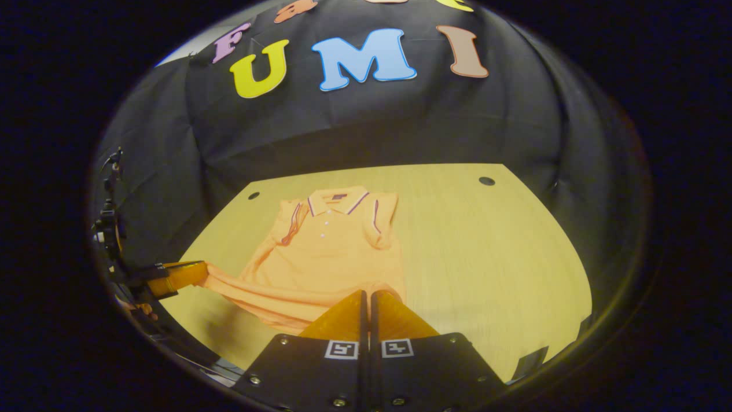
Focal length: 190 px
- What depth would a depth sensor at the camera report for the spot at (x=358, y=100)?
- 22.0 inches.
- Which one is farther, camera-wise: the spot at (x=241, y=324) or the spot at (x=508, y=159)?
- The spot at (x=508, y=159).
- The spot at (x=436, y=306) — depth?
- 9.1 inches.
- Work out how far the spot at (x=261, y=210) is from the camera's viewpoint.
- 21.6 inches.
